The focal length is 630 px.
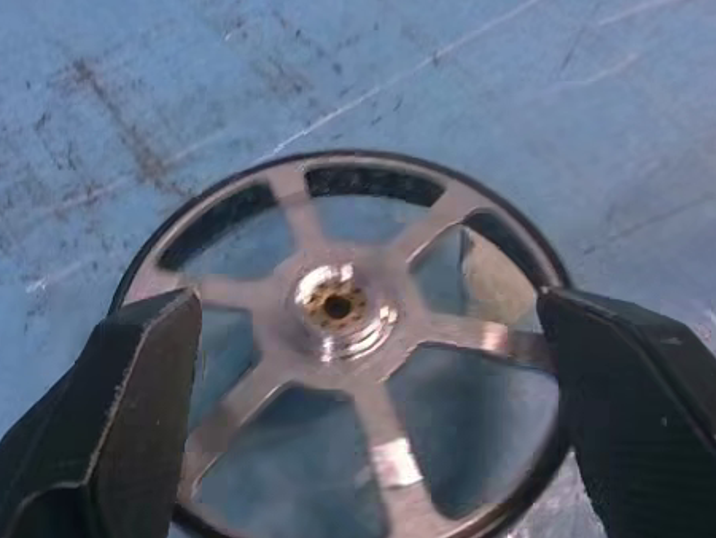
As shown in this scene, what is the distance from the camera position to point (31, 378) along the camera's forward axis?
4.94 inches

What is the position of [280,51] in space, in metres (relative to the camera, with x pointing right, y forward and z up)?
(-0.021, 0.172, 0.060)

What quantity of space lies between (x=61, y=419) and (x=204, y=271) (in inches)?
2.94

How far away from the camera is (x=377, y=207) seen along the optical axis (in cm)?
14.9

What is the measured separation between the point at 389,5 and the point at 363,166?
0.073 metres

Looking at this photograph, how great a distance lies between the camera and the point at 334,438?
121 mm

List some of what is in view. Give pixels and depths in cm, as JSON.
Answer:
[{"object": "spoked rotor", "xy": [342, 371], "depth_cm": 11.2}]

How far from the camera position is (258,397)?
107 mm

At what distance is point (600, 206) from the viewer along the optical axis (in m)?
0.157

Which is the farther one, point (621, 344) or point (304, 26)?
point (304, 26)

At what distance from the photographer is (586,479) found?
8.7 centimetres

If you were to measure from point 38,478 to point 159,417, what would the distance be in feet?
0.068

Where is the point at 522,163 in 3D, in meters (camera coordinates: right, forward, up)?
(0.041, 0.161, 0.026)

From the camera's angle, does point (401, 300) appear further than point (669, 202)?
No

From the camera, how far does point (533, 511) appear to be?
0.399 ft

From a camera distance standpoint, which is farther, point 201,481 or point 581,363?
point 201,481

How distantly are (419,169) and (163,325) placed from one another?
69 mm

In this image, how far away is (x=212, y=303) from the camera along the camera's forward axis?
0.119m
